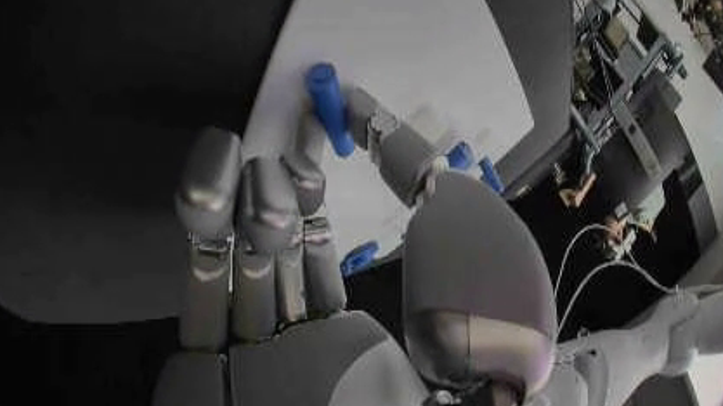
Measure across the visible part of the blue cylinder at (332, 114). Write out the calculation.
Real span ≈ 4.9 cm
Opposite edges: (315, 64), (346, 155)
Span in the image = √((346 - 315)² + (155 - 64)²) = 96 px
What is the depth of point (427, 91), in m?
0.145
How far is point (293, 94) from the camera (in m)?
0.112
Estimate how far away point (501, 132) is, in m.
0.244
